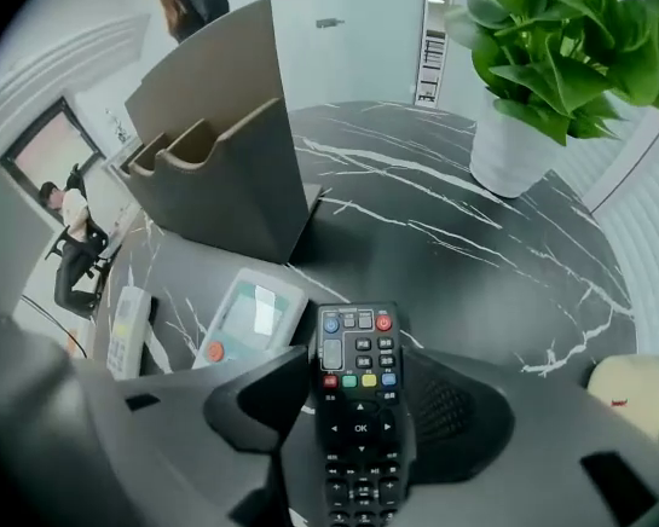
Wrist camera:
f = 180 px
<question>How much distance separates the camera from the surface at (285, 339)?
A. 76 cm
B. 41 cm
C. 22 cm
D. 12 cm</question>
<answer>D. 12 cm</answer>
<question>How much distance separates the camera from the surface at (396, 289)?
A. 23 cm
B. 13 cm</question>
<answer>B. 13 cm</answer>
<question>How much distance separates the camera from the surface at (333, 244)?
A. 34 cm
B. 16 cm
C. 75 cm</question>
<answer>B. 16 cm</answer>
